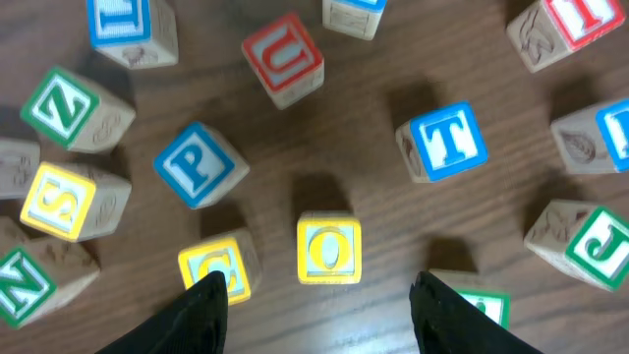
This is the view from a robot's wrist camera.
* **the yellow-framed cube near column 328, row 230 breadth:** 2.9 centimetres
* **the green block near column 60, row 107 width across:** 2.8 centimetres
